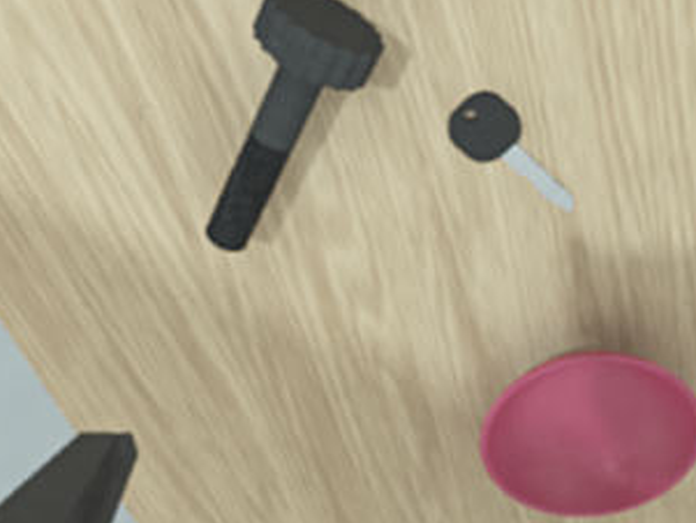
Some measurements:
Q: From this vantage point, how far off is pixel column 475, row 96? Use cm.
A: Around 32.0 cm
Q: Is the bolt @ column 308, row 59 more remote from the camera than pixel column 137, row 480?
A: No
Q: How far apart, point to point, are the key @ column 500, row 140 and the bolt @ column 308, row 59? Use cm.
A: Around 8.1 cm
Q: Give the depth of the bowl @ column 593, row 433 relative to the camera. Use cm.
A: Around 40.0 cm
Q: Straight-line distance, pixel column 454, row 274 to the bowl @ column 593, row 433? Use cm.
A: Around 10.3 cm
Q: Check which of pixel column 313, row 450 and the key @ column 500, row 140 is farther from the camera.
A: Pixel column 313, row 450
Q: Depth reading at pixel column 368, row 396? Use cm.
A: Around 40.4 cm
Q: Determine whether pixel column 294, row 281 is positioned at a distance of less than 50 cm from the camera.
A: Yes
